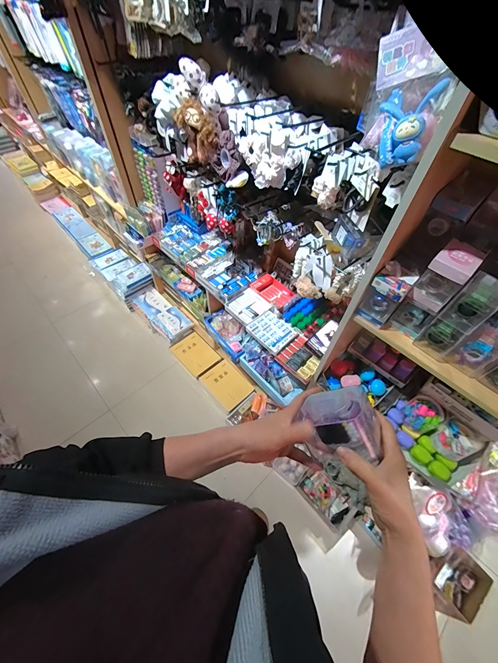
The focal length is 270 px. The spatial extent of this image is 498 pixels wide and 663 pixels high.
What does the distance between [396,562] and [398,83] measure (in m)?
0.626

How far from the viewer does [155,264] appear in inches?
62.19

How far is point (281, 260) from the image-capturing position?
116.8 cm

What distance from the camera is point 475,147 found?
34.0 centimetres

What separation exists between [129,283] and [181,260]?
2.276 ft

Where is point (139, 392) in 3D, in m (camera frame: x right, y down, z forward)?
(-0.639, 0.358, 1.571)

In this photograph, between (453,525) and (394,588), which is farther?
(453,525)

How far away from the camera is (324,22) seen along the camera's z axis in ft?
1.773

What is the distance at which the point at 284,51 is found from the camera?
1.945 feet

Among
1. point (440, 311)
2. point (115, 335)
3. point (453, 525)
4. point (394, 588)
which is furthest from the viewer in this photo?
point (115, 335)

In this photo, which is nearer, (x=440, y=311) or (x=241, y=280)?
(x=440, y=311)

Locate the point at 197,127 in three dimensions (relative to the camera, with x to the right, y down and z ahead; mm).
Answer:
(-135, -541, 714)

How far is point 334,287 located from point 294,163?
313 millimetres

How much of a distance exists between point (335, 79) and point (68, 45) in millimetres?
1174

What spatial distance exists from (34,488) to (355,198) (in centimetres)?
69.9

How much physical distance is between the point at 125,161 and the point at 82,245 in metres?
1.102

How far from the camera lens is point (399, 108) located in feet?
1.327

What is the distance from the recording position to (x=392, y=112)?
40.6 centimetres

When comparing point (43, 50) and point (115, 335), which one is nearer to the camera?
point (43, 50)

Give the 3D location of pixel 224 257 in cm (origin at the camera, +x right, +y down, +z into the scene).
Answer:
(-10.8, -32.5, 118.8)

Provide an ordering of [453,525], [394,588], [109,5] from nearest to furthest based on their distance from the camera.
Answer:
1. [394,588]
2. [109,5]
3. [453,525]

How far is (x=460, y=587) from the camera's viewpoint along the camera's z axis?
3.274ft

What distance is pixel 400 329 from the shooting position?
1.987ft
